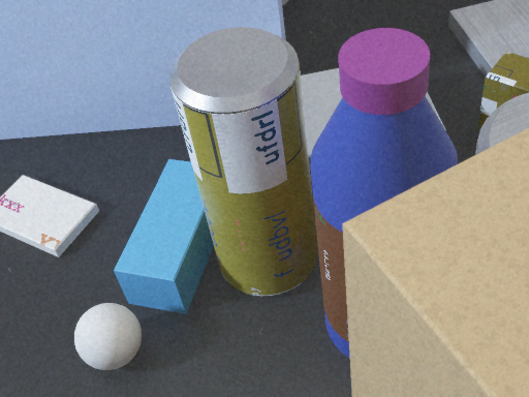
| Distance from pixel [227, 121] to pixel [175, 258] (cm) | 10.3 |
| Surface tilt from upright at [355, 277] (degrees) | 0 |
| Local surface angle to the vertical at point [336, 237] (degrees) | 0 |
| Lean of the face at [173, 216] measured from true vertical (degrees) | 90 |
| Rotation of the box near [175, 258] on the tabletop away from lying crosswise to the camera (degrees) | 74 |
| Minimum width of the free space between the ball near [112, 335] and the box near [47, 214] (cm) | 6.0 |
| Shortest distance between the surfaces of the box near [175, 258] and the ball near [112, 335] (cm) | 1.2 |
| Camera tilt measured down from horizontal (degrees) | 48 |
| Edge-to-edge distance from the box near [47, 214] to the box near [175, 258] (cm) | 4.3 |
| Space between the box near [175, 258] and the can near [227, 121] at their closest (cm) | 0.6 |
